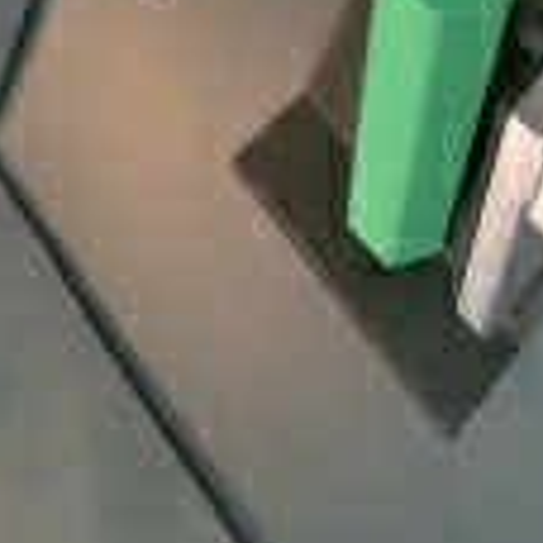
point (521,35) or point (54,30) in front: point (521,35)
point (111,450) depth estimate: 37 centimeters
nearest to cam (point (145,421)|point (435,45)): point (435,45)
range to point (311,540): 35 centimeters
camera range to point (202,45): 35 centimeters
